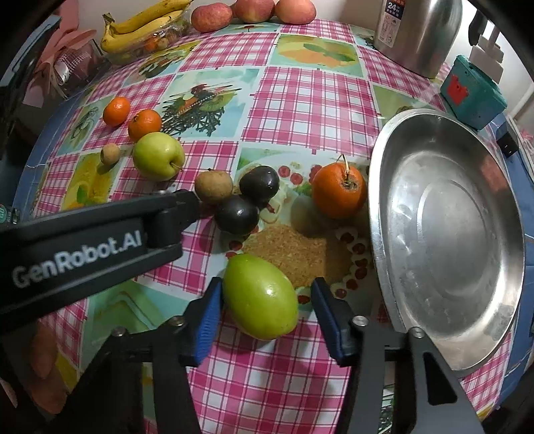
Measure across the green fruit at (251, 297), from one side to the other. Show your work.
Physical span ~ 3.6 cm
Opposite edges: (227, 308), (290, 282)
Apparent span = sqrt((290 - 227)**2 + (308 - 282)**2) = 68 px
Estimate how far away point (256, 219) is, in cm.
12.8
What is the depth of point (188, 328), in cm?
7.2
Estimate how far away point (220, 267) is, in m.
0.14
